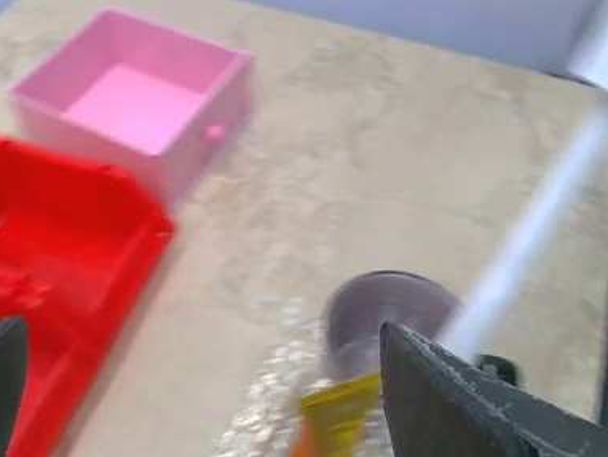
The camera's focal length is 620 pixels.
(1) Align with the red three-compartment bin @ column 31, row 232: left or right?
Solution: Left
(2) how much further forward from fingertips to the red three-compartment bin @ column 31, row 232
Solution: Around 0.283 meters
